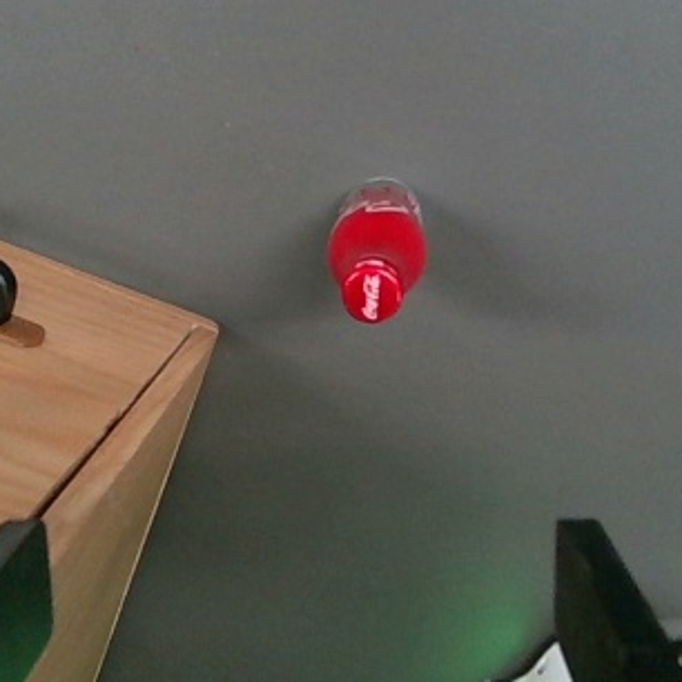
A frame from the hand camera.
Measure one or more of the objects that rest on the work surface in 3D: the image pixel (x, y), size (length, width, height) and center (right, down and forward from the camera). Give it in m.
- red bottle: [377, 239], [0.048, 0.043, 0.184], [0.019, -0.059, 0.464] m

